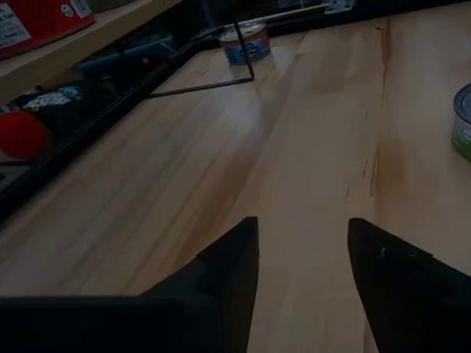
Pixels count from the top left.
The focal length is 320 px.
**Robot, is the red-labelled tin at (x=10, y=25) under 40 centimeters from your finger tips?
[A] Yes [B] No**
A

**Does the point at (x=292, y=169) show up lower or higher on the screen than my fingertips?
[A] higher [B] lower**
A

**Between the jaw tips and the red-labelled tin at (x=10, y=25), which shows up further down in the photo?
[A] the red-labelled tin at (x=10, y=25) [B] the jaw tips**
B

